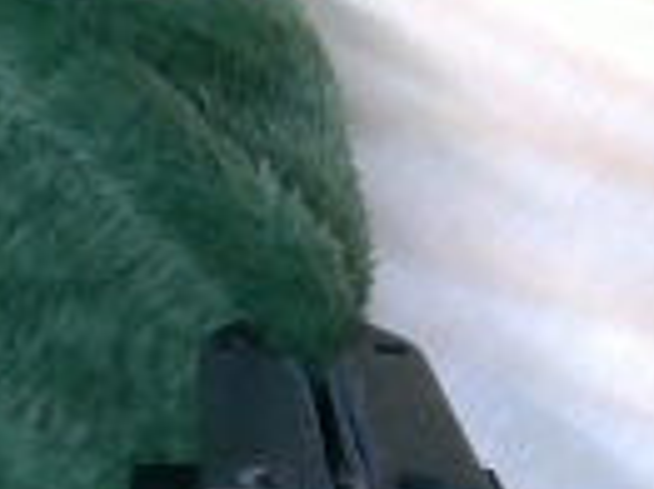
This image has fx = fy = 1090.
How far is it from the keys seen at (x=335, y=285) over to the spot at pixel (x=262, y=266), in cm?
not in this picture
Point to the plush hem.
(x=292, y=271)
